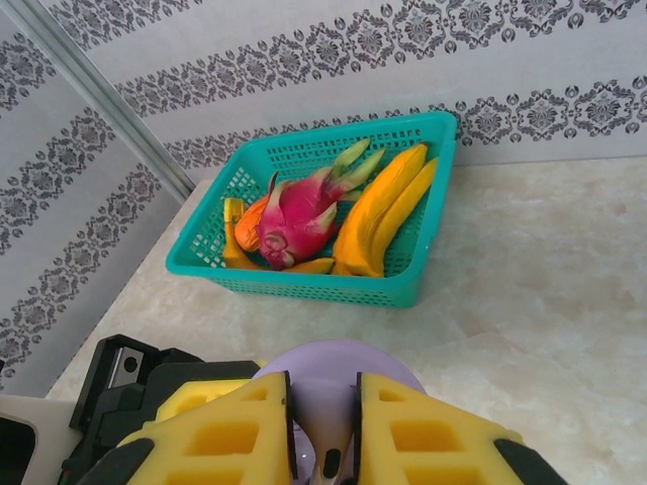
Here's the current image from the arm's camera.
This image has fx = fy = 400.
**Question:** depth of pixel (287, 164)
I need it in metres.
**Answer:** That's 0.641 m.

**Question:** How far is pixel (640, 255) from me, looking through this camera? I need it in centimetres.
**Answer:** Roughly 39.2 cm from the viewpoint.

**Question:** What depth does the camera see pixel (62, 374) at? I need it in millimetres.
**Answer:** That's 635 mm.

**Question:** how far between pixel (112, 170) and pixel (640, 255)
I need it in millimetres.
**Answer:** About 816 mm, straight-line.

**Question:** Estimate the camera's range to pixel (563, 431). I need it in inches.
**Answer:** I'd estimate 12.9 in.

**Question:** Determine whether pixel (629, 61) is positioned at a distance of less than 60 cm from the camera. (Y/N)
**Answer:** Y

